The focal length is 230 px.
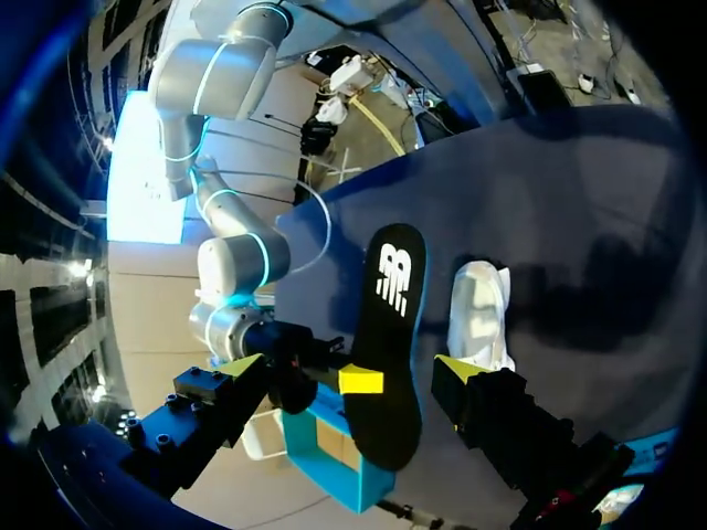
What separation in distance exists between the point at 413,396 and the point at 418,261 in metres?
0.118

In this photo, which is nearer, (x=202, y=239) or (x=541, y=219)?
(x=541, y=219)

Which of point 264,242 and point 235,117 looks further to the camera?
point 264,242

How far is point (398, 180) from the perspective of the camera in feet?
1.760

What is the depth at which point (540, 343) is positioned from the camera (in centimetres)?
28.6

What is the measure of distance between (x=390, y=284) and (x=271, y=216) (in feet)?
7.233

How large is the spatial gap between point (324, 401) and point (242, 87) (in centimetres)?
70.8

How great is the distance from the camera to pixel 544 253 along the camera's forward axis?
0.971ft

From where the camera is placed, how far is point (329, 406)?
540mm

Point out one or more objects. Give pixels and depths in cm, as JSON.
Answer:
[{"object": "insole", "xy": [390, 354], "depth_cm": 19.0}, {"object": "shoe", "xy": [482, 315], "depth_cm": 34.2}]

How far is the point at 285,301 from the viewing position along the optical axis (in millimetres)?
910

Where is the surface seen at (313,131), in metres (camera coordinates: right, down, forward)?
(-0.381, -1.380, 2.012)

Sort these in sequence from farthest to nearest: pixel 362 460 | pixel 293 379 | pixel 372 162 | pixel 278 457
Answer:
1. pixel 278 457
2. pixel 372 162
3. pixel 362 460
4. pixel 293 379

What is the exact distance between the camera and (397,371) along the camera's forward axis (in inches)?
7.33

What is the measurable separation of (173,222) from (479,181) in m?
1.754

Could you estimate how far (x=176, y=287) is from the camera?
1602 millimetres

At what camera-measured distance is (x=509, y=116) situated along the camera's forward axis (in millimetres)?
596

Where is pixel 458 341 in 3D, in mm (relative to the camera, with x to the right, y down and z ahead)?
(166, 110, 322)
